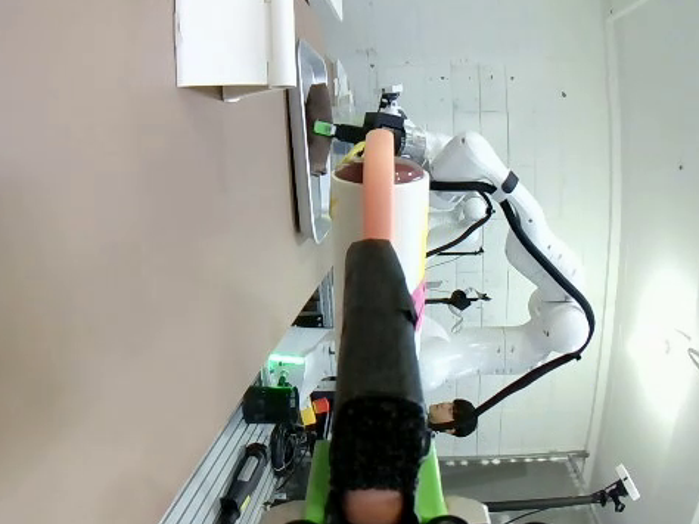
The table at (80, 304) — depth? Use feet. Number only.
1.0
Point (449, 45) — depth? Use feet. Number only.
12.1
For this image, determine the depth of point (521, 42). Use feet. Number only.
11.8
camera distance: point (677, 27) less than point (593, 232)?
Yes
From the table at (80, 304), how far is point (33, 56)? Use feet. Number only.
0.5
Depth-wise, point (186, 352) or point (108, 5): which comes first?
point (108, 5)
How far is point (108, 5) from point (186, 352)? Use feet. Number only.
1.0
What's the distance to point (33, 56) from the camera position? Use feet. Number only.
0.8
